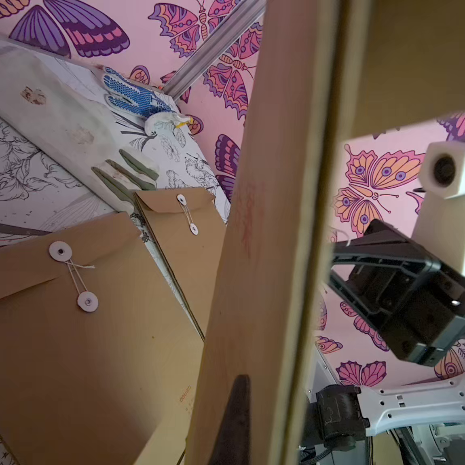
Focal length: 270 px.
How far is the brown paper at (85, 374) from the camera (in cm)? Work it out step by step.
True size ≈ 25.3 cm
Edge pixels: (12, 245), (135, 461)
Apparent size = √((135 - 12)² + (461 - 245)²) = 249 px
Depth = focal length × true size / apparent size = 270 × 25.3 / 249 = 27.4 cm
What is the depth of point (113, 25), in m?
0.51
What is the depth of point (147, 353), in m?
0.36
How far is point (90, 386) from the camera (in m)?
0.29
